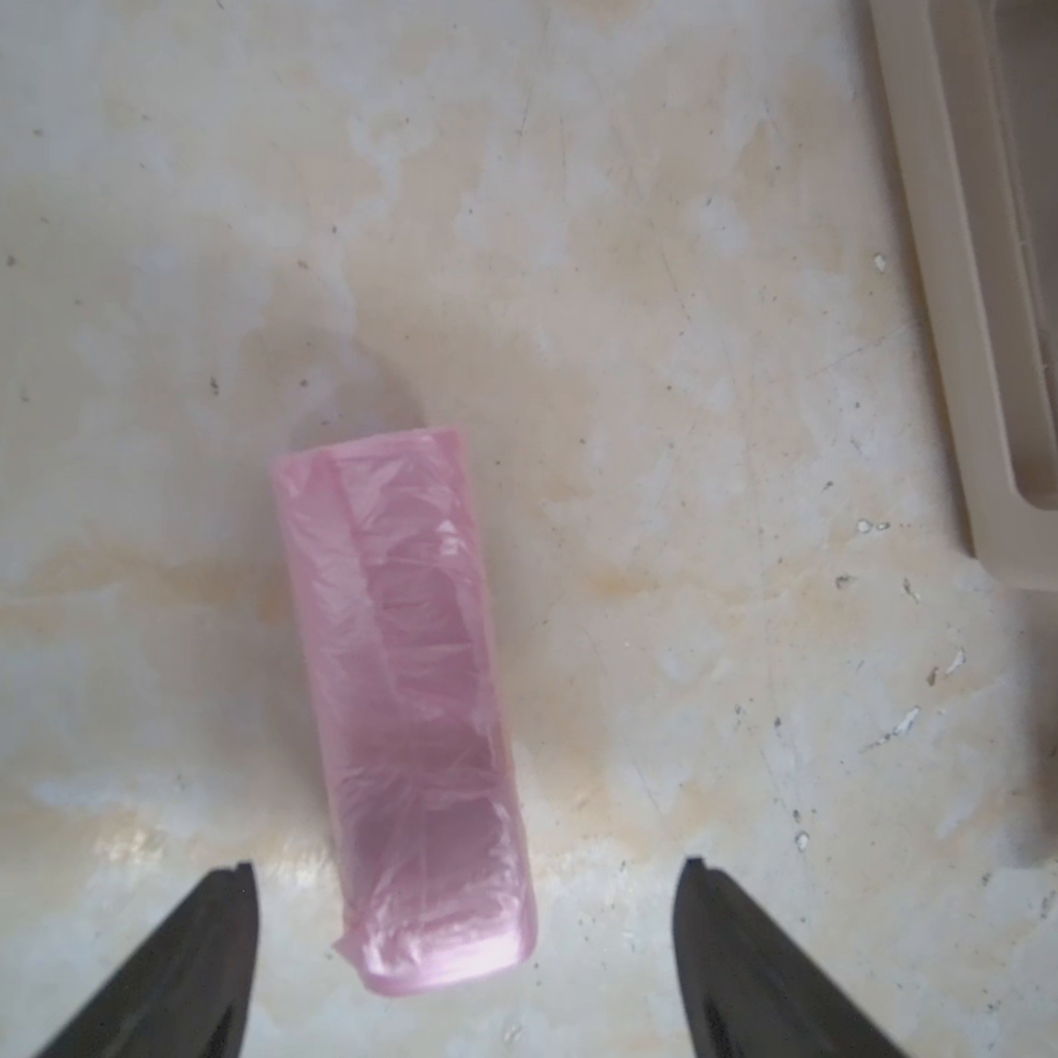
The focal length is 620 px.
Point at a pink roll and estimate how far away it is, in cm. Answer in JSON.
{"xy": [374, 498], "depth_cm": 10.5}
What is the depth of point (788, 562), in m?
0.156
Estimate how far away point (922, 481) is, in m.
0.164
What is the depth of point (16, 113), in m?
0.116
